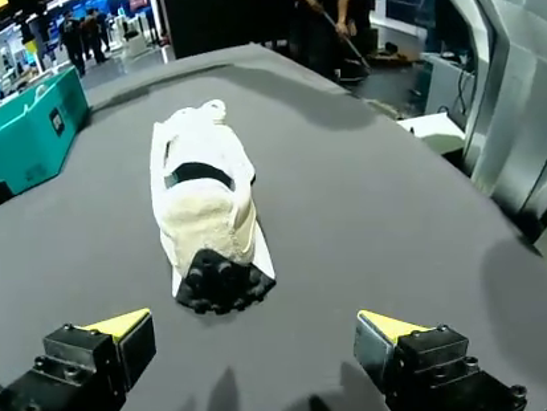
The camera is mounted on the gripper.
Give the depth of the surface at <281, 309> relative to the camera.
Roughly 22.5cm.
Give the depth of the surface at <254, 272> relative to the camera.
Roughly 21.8cm.
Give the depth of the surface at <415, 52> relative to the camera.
Roughly 343.7cm.
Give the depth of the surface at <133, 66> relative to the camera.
Roughly 388.1cm.
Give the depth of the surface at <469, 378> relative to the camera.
Roughly 5.1cm.
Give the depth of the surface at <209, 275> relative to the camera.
Roughly 17.9cm.
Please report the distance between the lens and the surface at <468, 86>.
Roughly 83.4cm.
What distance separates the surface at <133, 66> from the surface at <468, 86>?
Roughly 474.0cm.
